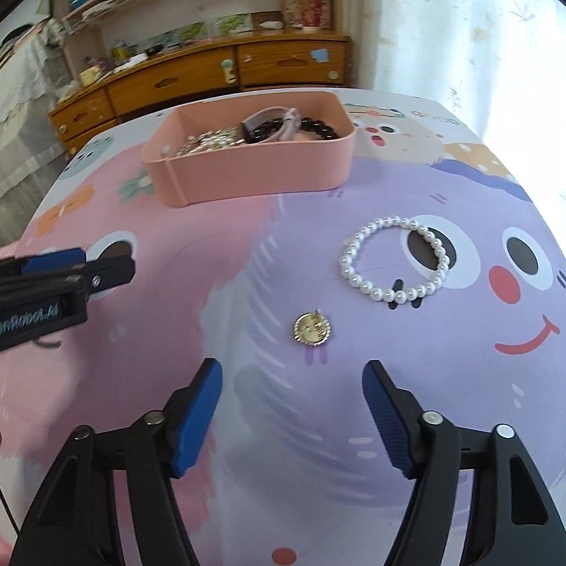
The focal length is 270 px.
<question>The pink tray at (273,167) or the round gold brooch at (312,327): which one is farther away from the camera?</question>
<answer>pink tray</answer>
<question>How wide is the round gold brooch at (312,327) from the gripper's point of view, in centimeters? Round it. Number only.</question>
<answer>2</answer>
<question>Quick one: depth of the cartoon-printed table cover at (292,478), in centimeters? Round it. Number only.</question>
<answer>11</answer>
